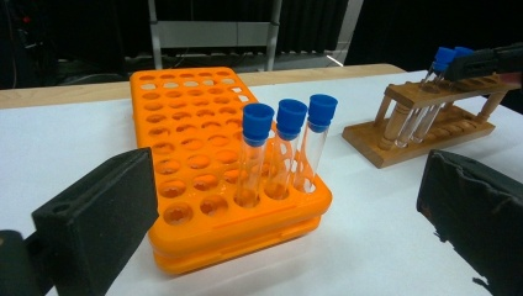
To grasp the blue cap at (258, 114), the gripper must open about 1.4 centimeters.
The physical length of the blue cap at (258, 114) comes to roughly 2.2 centimeters.
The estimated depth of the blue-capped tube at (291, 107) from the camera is 15.0 centimeters.
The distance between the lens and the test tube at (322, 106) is 15.4 centimeters.
